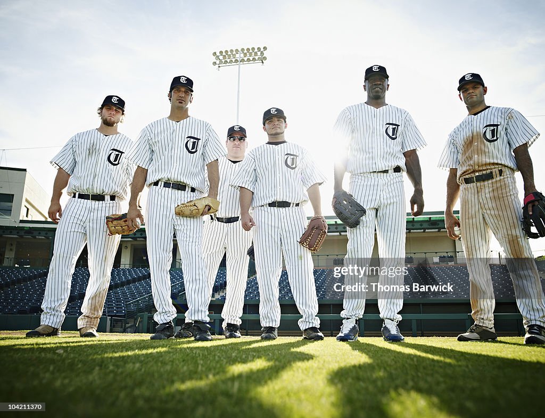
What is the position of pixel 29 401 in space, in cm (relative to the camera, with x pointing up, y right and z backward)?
(-55, -70, -113)

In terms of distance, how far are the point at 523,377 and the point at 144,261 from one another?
2751 centimetres

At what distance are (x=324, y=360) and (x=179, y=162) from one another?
2.59 metres

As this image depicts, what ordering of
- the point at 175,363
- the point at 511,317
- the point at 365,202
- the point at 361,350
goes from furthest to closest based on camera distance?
the point at 511,317
the point at 365,202
the point at 361,350
the point at 175,363

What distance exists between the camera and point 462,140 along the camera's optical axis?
4059mm

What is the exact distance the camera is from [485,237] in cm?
391

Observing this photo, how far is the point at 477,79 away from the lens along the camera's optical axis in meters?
4.04

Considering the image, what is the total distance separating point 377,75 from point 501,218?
1.85 m

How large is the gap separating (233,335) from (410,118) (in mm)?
3036

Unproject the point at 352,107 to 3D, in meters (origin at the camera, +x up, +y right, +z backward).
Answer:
(1.05, 0.84, -4.10)

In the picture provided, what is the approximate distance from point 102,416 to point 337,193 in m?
3.09

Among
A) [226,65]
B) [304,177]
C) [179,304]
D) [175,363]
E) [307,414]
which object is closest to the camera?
[307,414]

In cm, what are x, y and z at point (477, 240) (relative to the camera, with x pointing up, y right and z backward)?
(-31, 204, -391)

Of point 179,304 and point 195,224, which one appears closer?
point 195,224

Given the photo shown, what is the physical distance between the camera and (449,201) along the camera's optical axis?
435 cm

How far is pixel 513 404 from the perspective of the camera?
1.12m

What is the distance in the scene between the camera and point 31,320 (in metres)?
11.4

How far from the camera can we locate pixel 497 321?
11.8 meters

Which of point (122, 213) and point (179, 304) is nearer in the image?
point (122, 213)

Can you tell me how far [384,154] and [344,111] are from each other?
2.22 feet

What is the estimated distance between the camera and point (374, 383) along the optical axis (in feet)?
4.65

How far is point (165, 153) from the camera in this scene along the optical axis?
3.98 m
